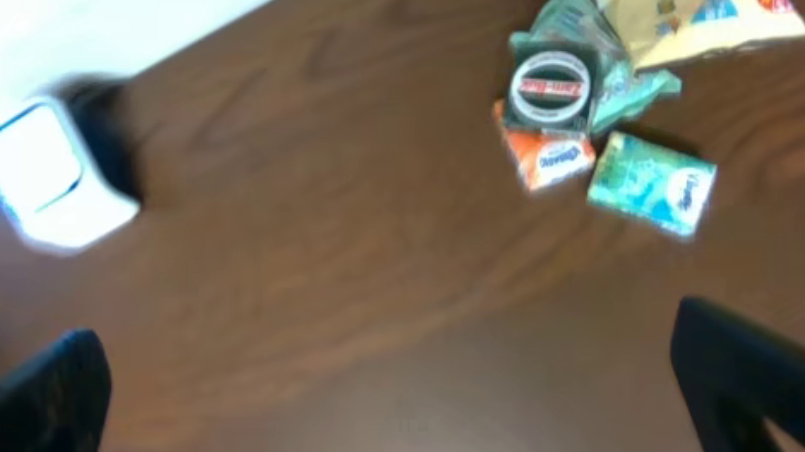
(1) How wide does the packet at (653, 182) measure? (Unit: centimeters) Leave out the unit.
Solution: 5.0
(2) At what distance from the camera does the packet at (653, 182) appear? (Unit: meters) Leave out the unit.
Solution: 0.388
